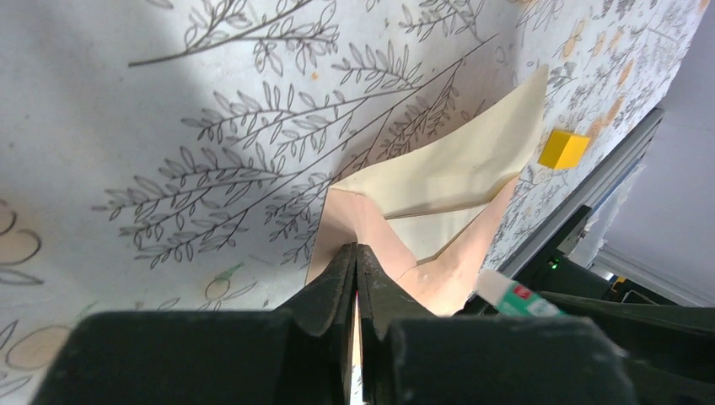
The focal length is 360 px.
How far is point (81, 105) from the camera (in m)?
0.070
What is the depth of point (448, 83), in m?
0.146
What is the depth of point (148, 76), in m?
0.076
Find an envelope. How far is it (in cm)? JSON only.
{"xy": [421, 204], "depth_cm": 17.5}
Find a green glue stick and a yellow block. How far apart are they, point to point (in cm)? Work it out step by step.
Green glue stick: at (510, 297), depth ≈ 20.1 cm
Yellow block: at (564, 148), depth ≈ 24.4 cm
Difference in the image plane ≈ 10.5 cm
Depth difference = 24.4 - 20.1 = 4.3 cm
Distance = √(difference in the image plane² + depth difference²) = √(10.5² + 4.3²) = 11.3 cm
